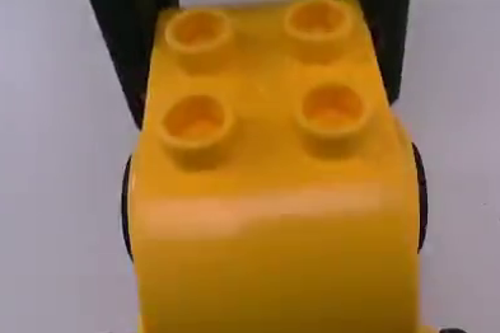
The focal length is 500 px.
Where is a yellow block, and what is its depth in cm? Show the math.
Location: (272, 192)
Opposite edges: (129, 204), (414, 177)
Size in pixels = sqrt((414 - 129)^2 + (204 - 177)^2) = 286 px
Physical size: about 3.3 cm
Depth = focal length * physical size / size in pixels = 500 * 3.3 / 286 = 5.8 cm
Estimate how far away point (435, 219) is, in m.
0.126
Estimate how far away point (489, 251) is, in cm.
12.0
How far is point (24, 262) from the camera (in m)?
0.123
